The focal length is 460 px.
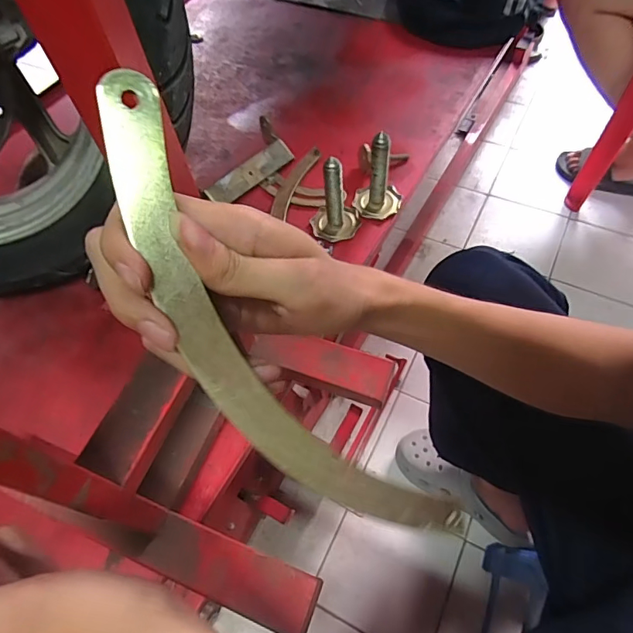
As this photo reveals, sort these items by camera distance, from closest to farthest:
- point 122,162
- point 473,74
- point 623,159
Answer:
point 122,162 → point 473,74 → point 623,159

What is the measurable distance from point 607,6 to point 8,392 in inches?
44.70

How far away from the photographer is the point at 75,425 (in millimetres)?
435

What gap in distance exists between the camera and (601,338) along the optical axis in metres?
0.32

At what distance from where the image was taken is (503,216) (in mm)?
1185

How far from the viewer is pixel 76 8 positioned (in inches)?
6.97

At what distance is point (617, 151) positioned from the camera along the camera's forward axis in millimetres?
1098

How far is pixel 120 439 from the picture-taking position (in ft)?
0.99

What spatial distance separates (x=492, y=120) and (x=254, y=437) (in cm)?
141.9

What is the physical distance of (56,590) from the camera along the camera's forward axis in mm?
167

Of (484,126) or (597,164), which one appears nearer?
(597,164)

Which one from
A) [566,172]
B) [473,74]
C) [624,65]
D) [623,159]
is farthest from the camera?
[566,172]

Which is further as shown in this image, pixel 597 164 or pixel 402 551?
pixel 597 164

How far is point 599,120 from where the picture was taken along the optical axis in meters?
1.52

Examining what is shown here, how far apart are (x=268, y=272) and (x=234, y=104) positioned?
0.60 m

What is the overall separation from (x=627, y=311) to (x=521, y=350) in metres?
0.89

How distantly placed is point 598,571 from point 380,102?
0.61 metres

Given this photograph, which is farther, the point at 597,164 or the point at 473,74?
the point at 597,164

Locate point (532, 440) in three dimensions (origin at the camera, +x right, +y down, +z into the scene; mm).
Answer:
(214, 123, 460)

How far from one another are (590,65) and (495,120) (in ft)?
1.32

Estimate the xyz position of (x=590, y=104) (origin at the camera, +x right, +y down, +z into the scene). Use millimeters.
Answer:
(905, -700, 1536)

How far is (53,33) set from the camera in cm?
19.0

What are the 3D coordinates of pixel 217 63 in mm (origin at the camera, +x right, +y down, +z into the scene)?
(-160, -411, 755)
